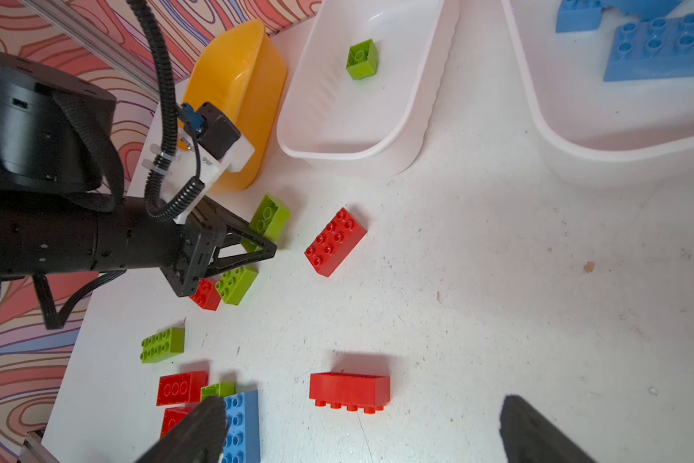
### Measured only along the gripper's pointing direction, how far away from the fingertips is the red lego located at (x=333, y=245)? No need to be exact.
212 millimetres in the pointing direction.

### Give me the side offset to the red lego located at (x=333, y=245), measured from the fingertips. No need to be exact.
Should be 24 millimetres to the left.

### Compute the lateral displacement of the studs-up blue brick located at (x=681, y=47) from the center of the fingertips. No need to be exact.
220 millimetres to the right, roughly.

### How far in the gripper's pointing direction does the studs-up blue brick located at (x=681, y=47) lie beyond the fingertips? No need to be exact.
Approximately 171 millimetres.

### L/R offset to the lime green lego located at (x=362, y=60) from the tips? No need to be exact.
Maybe 9 millimetres to the right.

### Please estimate how far the lime green lego located at (x=362, y=60) lies ahead of the gripper tips along its pointing axis. No need to be exact.
Around 349 millimetres to go.

